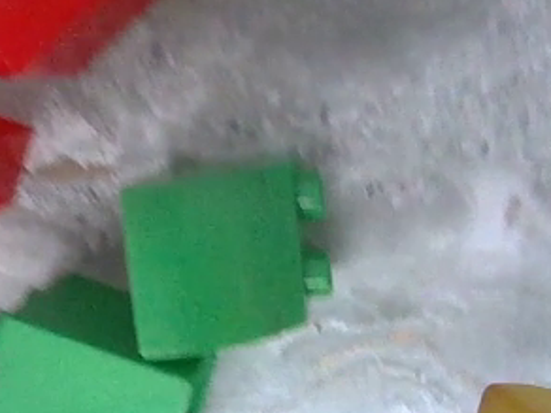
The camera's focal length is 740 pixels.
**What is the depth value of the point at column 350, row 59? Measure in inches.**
~5.9 inches.

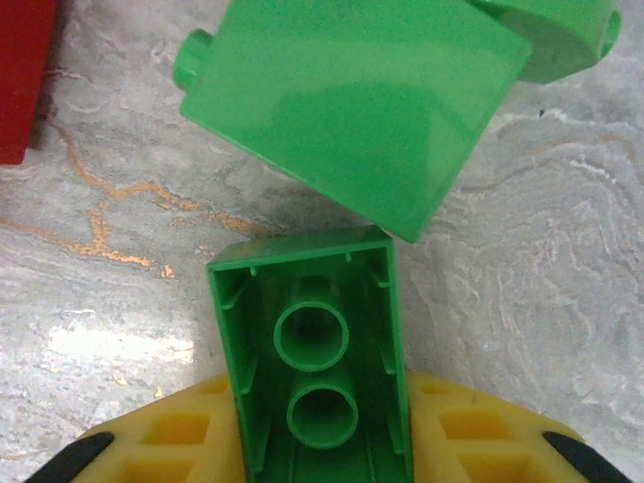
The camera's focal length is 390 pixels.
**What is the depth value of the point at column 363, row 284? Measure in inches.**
~3.5 inches.

